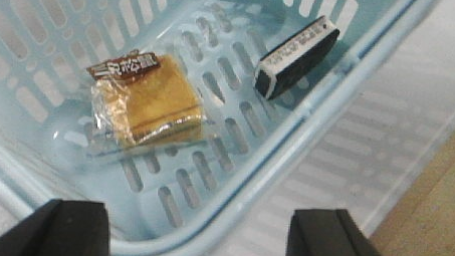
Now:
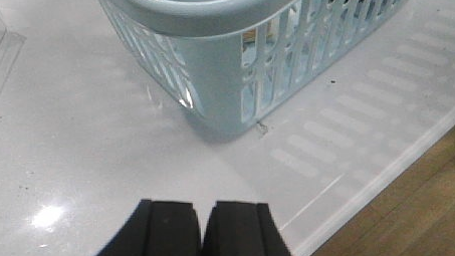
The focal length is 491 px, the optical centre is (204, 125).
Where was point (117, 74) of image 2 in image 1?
hidden
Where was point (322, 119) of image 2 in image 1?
[260, 226]
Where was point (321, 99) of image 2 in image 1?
[257, 203]
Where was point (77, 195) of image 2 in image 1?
out of view
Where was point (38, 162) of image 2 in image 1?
out of view
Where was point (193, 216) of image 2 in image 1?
on the gripper
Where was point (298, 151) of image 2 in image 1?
out of view
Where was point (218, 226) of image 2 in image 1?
on the gripper
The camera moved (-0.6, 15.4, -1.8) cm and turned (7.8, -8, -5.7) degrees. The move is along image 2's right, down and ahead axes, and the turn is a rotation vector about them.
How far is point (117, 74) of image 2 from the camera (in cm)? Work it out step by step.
Match in image 1: hidden, so can't triangulate
Depth ≈ 46.7 cm
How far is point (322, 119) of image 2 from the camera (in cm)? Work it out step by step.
Match in image 1: (260, 226)
Lens distortion: small
Corrected for the turn = (260, 226) rotated by (-7.8, 8, 5.7) degrees = (320, 311)
Disparity in y = 311 − 119 = 192 px
Pixels from centre = 311 − 125 = 186 px
Depth = (focal length × move down − pixels from centre × move ahead) ÷ disparity = (491 × 15.4 − 186 × (-1.8)) ÷ 192 = (7561.4 − (-334.8)) ÷ 192 = 7896.2 ÷ 192 = 41.1 cm
